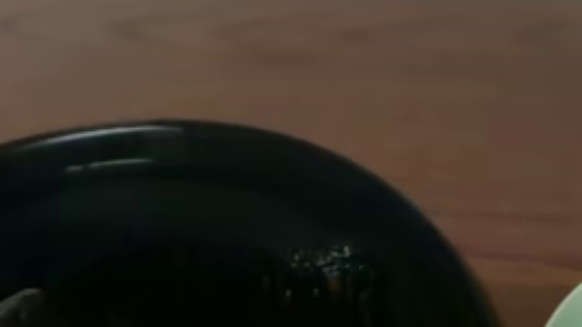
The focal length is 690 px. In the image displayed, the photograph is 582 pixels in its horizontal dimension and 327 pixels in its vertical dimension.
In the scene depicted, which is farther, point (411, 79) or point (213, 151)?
point (411, 79)

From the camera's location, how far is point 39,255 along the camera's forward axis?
36.2 centimetres

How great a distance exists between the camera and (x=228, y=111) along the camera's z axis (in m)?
0.460

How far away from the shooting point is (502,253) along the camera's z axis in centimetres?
33.0

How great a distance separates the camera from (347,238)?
1.113ft

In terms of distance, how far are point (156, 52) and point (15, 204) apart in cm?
18.5

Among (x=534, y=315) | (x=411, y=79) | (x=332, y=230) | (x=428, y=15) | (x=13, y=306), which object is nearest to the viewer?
(x=13, y=306)

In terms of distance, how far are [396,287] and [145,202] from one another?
0.480 ft

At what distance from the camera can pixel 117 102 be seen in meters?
0.482

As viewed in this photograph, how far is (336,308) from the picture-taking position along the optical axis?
1.012 ft

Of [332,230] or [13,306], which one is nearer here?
[13,306]

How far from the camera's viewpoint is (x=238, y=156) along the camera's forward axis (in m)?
0.390

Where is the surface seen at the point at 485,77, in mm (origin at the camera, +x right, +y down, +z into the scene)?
(135, -59, 461)

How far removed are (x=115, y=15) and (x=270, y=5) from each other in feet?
0.430

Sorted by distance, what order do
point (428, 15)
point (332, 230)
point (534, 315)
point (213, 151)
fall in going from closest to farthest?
point (534, 315)
point (332, 230)
point (213, 151)
point (428, 15)

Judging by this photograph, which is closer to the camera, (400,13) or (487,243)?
(487,243)

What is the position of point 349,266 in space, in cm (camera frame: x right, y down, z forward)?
(2.8, 4.7, 32.6)

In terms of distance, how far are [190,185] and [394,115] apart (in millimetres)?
135

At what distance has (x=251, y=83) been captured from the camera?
48.5 cm

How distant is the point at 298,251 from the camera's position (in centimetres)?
34.0

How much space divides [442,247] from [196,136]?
157 mm

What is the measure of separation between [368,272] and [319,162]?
0.246ft

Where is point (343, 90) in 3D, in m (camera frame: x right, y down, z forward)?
(0.036, -0.050, 0.466)
